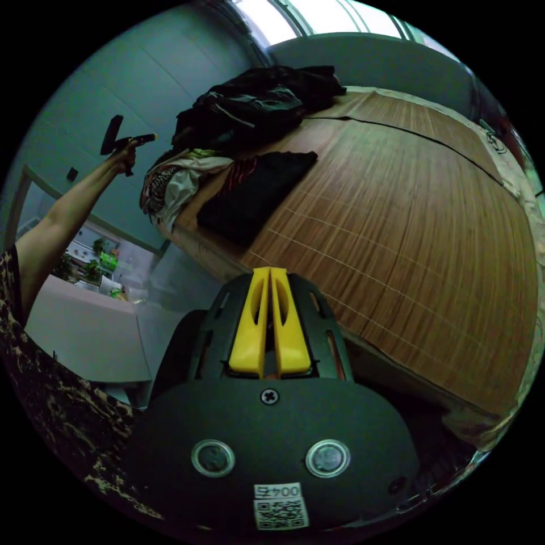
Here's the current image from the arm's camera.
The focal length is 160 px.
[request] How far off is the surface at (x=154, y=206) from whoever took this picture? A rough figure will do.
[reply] 0.64 m.
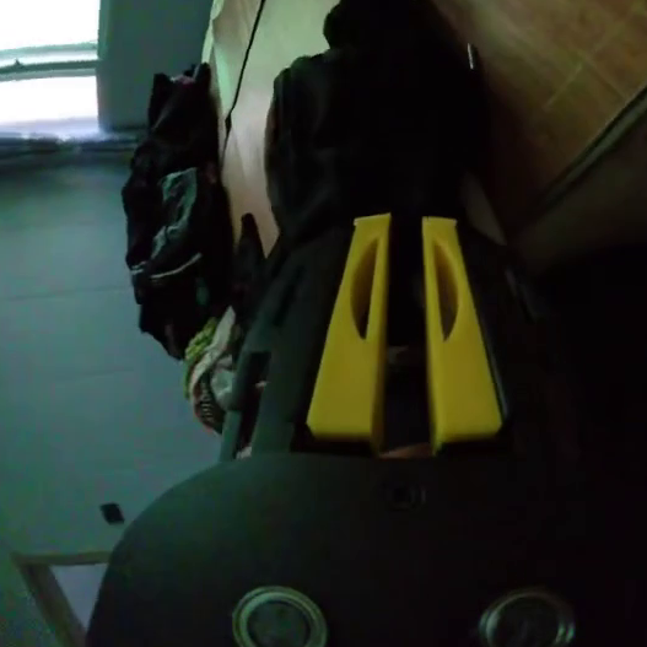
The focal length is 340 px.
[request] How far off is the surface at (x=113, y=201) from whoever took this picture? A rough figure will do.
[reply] 2.47 m.
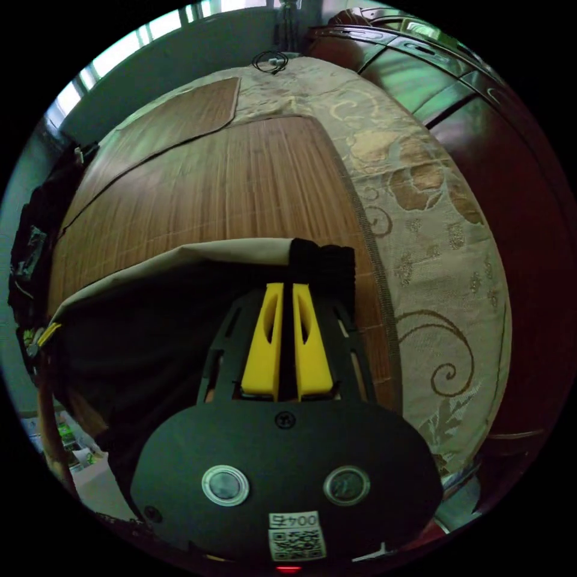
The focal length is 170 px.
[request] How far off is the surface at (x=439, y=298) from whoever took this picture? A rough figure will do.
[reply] 0.17 m.
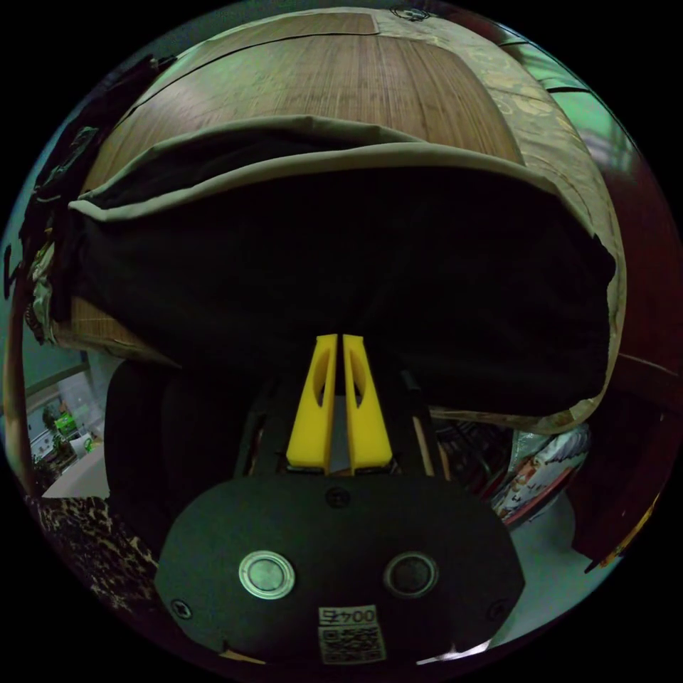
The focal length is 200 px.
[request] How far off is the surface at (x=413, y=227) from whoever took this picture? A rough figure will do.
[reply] 0.15 m.
